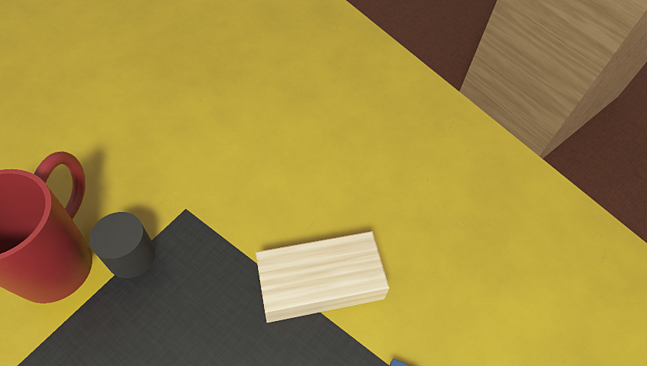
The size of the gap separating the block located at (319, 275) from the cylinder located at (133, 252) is 8.8 centimetres.
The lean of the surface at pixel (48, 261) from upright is 2°.
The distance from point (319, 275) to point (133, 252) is 14.5 centimetres.
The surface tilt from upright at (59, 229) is 1°.
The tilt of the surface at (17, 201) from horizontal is 88°.
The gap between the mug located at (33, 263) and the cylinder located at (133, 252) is 0.8 centimetres.
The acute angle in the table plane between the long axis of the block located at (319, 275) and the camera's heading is 73°.
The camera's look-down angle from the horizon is 58°.
